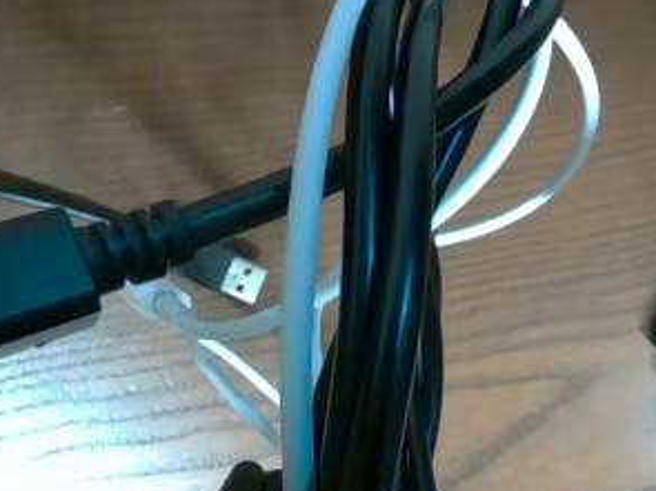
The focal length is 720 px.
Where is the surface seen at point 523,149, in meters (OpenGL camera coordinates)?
(0.075, 0.037, -0.282)

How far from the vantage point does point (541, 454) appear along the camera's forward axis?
1.012 ft

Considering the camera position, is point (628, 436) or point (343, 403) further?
point (628, 436)

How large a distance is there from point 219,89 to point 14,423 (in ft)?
0.395

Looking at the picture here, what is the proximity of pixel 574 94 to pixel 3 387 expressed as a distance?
23.3 centimetres

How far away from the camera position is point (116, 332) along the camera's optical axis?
22.5cm

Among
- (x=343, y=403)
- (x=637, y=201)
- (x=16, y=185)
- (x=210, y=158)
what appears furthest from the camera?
(x=637, y=201)

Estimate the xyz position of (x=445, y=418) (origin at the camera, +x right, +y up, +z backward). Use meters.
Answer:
(0.046, -0.068, -0.284)

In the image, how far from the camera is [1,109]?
20.3 cm

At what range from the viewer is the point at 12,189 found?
0.206m

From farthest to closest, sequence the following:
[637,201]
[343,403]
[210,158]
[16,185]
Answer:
[637,201] > [210,158] > [16,185] > [343,403]

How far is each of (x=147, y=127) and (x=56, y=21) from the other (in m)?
0.039

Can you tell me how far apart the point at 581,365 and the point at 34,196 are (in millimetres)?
229

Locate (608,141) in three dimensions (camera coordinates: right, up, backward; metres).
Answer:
(0.115, 0.043, -0.299)

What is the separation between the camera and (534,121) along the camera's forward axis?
28.2 cm

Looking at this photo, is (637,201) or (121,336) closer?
(121,336)

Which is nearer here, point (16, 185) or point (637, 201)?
point (16, 185)

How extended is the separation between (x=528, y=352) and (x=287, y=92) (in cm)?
14.6

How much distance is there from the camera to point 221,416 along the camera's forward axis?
0.244 metres

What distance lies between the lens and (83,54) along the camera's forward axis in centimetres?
21.0

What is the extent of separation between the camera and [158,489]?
0.780 ft

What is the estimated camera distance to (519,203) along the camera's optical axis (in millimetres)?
285

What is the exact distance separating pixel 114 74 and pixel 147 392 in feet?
0.329
